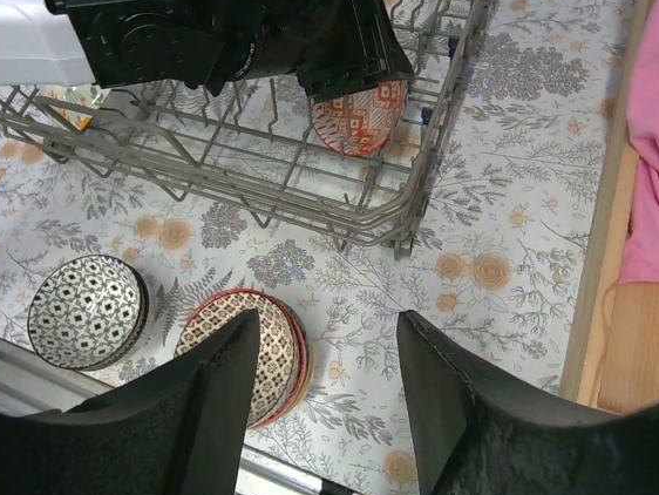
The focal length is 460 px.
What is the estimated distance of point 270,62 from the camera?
0.997ft

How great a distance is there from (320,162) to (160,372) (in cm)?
46.9

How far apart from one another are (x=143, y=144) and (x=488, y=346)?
1.579ft

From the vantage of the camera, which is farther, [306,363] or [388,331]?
[388,331]

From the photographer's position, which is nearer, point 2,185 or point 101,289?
point 101,289

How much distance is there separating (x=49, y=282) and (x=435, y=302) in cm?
38.9

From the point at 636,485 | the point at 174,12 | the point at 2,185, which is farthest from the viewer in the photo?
the point at 2,185

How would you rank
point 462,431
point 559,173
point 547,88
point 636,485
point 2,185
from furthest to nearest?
point 2,185 > point 547,88 > point 559,173 > point 462,431 > point 636,485

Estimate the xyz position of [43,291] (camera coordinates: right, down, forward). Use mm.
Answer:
(-284, 44, 451)

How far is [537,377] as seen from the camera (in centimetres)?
42.8

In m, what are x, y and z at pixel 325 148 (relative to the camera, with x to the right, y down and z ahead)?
(-0.005, -0.115, 0.535)

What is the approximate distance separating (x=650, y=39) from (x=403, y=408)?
1.308ft

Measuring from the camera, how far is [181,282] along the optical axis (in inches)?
20.43

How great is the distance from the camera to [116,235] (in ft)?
1.817

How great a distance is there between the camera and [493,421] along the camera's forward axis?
0.204 ft

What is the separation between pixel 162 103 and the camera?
23.98 inches

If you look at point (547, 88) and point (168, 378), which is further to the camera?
point (547, 88)

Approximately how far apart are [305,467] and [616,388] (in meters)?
0.293

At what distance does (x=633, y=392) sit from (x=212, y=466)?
440 mm

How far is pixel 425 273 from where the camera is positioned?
18.89 inches

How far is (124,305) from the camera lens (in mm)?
440

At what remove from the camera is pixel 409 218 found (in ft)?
1.307

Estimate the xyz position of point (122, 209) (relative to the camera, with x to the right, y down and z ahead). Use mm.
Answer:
(-256, -47, 566)
